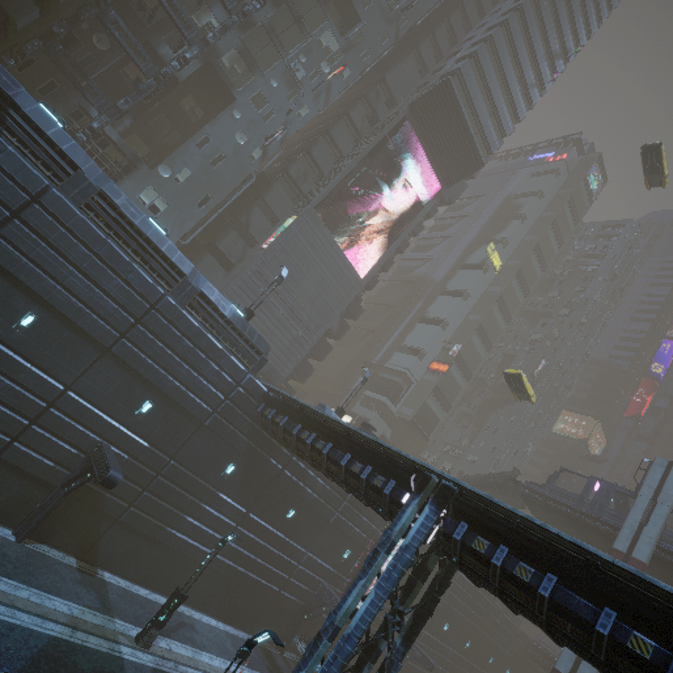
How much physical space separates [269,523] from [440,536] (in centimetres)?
1560

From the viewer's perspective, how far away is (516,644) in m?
47.1

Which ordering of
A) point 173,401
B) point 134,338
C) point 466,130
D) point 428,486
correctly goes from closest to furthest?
point 428,486
point 134,338
point 173,401
point 466,130

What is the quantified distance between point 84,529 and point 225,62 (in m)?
32.8

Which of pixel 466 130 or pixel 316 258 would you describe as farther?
pixel 466 130

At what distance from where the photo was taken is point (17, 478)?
18070 mm

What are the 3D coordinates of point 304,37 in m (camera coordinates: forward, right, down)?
(36.27, -2.60, -24.75)

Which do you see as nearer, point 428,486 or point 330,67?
point 428,486

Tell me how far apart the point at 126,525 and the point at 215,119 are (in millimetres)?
28635

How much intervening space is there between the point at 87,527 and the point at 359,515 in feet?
56.4

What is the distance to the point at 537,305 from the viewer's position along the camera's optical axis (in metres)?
79.3

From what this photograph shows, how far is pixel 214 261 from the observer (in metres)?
35.7

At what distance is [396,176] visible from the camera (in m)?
60.6

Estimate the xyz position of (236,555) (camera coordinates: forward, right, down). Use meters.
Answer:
(24.36, -5.92, 13.08)

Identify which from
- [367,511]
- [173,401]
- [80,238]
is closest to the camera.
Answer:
[80,238]

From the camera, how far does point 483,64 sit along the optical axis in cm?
4232

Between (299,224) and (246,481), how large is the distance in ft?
71.4

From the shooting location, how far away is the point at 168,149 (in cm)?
3549

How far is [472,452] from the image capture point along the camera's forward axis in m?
66.8

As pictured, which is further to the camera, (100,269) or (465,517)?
(100,269)

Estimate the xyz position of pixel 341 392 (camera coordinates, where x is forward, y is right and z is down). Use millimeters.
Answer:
(67421, 830, 9186)

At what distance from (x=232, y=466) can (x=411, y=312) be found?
48.8 meters

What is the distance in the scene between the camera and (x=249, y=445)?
23.9 metres
